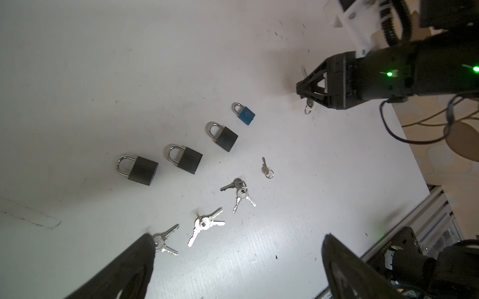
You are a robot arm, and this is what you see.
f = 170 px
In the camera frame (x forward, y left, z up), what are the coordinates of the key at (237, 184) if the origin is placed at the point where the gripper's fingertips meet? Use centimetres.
(18.9, 0.3, -0.5)
